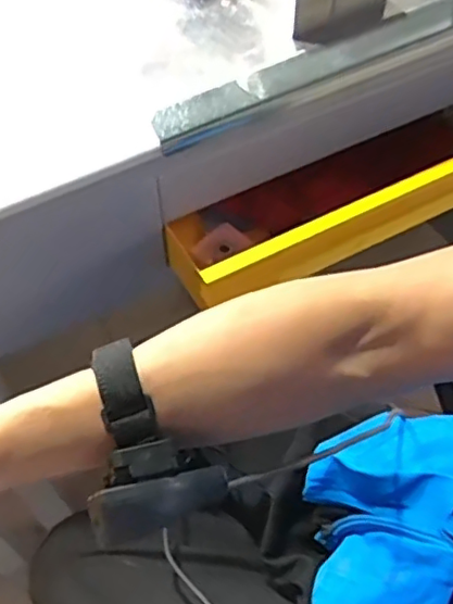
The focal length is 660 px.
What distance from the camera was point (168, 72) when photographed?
60.5 cm

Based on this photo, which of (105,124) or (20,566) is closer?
(105,124)

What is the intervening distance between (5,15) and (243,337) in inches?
18.91

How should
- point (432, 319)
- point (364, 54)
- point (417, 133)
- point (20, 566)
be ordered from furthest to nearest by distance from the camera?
point (20, 566) → point (417, 133) → point (364, 54) → point (432, 319)

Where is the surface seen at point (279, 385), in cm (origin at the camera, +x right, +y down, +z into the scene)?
(2.7, 4.5, 34.7)

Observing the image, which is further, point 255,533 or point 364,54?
point 255,533

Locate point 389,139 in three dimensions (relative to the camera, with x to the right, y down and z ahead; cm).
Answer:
(17.4, -17.4, 75.0)

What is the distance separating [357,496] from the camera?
1.953 feet

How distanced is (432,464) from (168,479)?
0.321 m

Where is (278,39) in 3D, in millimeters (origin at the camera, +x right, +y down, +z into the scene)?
(42, -222, 584)

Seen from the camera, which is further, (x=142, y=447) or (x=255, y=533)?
(x=255, y=533)

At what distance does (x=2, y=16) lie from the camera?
0.639 metres

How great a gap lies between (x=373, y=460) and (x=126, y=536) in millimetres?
336

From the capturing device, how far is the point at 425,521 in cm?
54.3

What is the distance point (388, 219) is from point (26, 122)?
0.384 m

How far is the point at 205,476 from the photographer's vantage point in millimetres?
337

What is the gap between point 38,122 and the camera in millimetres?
635

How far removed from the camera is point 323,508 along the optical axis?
61.6cm

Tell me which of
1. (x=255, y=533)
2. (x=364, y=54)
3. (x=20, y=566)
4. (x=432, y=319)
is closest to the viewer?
(x=432, y=319)

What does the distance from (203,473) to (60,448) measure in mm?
77

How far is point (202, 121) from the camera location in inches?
21.69

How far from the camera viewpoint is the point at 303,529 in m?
0.624

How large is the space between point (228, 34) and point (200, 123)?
0.102 metres
